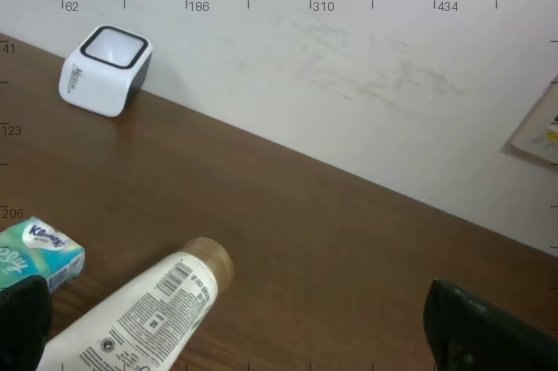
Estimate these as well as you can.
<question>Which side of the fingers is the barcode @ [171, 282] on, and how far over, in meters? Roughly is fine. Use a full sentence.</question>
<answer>The horizontal offset in the image from the tool tip to the barcode @ [171, 282] is 0.04 m left.</answer>
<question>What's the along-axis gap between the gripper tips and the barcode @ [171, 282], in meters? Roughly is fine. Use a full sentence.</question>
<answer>The remaining forward travel before the fingers are even with the barcode @ [171, 282] is 0.13 m.</answer>
